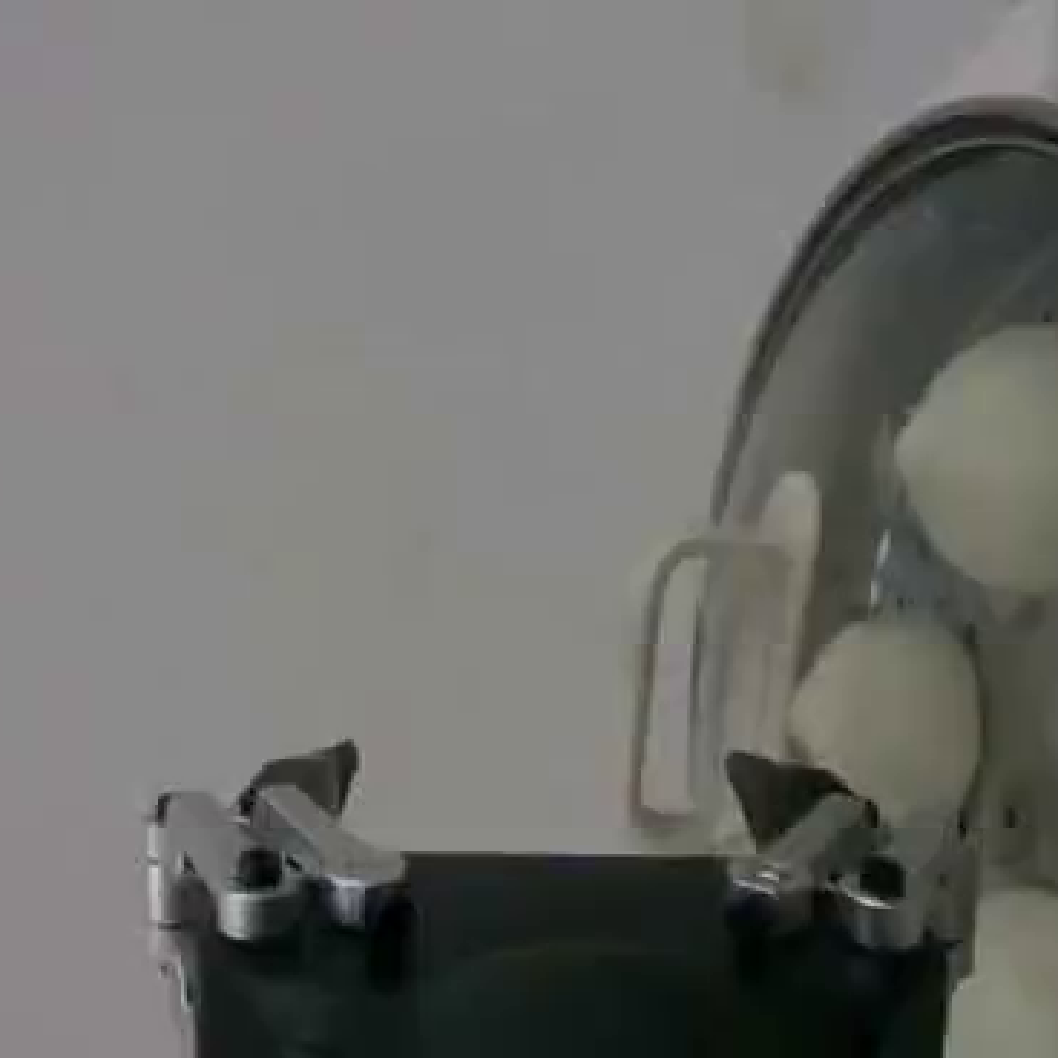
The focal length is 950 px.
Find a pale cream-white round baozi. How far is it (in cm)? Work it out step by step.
Location: (1024, 449)
Edges: (1023, 326), (1023, 590)
Apparent size = 590 − 326 = 264 px
Actual size ≈ 8.1 cm
Depth = focal length × actual size / apparent size = 950 × 8.1 / 264 = 29.1 cm
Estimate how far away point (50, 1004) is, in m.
0.522
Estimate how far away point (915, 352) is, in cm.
32.7
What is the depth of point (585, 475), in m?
0.544
